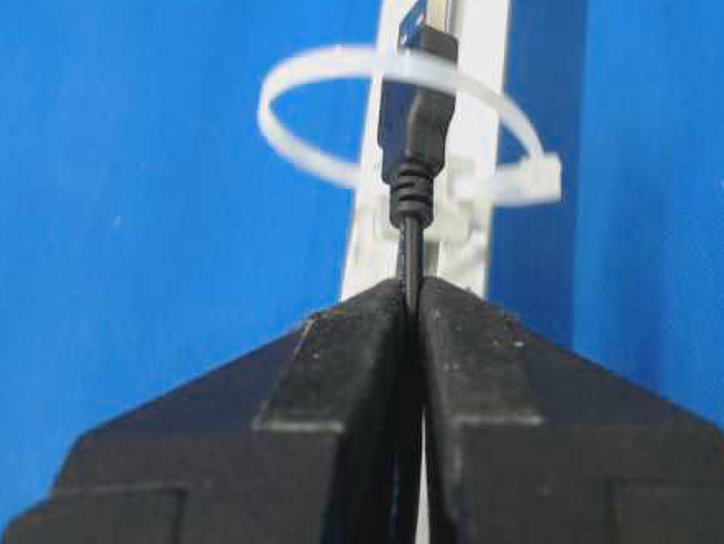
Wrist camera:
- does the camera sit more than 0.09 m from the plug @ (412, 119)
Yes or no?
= Yes.
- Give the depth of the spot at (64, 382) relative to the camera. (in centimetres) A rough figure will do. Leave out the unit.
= 24
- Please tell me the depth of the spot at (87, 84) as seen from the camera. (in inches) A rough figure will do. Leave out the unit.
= 11
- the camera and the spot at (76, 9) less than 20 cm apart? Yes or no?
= No.
